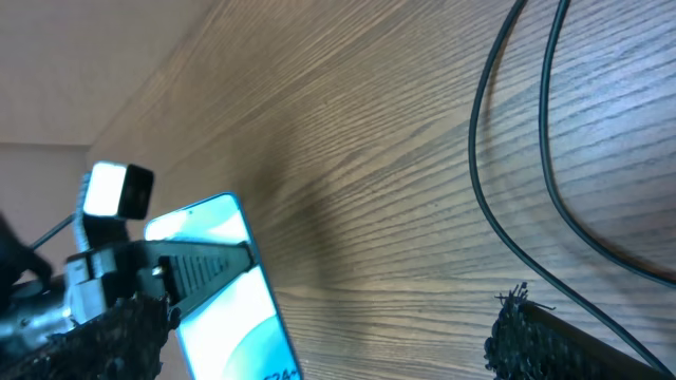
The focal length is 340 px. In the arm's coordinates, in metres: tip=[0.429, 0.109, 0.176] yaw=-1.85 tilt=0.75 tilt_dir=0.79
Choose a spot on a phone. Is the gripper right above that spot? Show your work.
Phone: pixel (233, 336)
Where the gripper would land: (502, 221)
Offset right in the picture: about -0.151 m
Offset up in the picture: about -0.089 m
Picture right, in the arm's axes = (cos(yaw), sin(yaw)) = (cos(-1.85), sin(-1.85)) = (-0.276, -0.961)
Picture up, in the arm's axes = (-sin(yaw), cos(yaw)) = (0.961, -0.276)
Move = offset right * picture right + offset up * picture up = -0.151 * (-0.276, -0.961) + (-0.089) * (0.961, -0.276) = (-0.044, 0.170) m
Goal = tip + move = (0.429, 0.109) + (-0.044, 0.170) = (0.385, 0.279) m
Distance to move = sqrt((-0.044)^2 + 0.170^2) = 0.176 m
Lined up (within 0.02 m)? 0.176 >= 0.02, so no
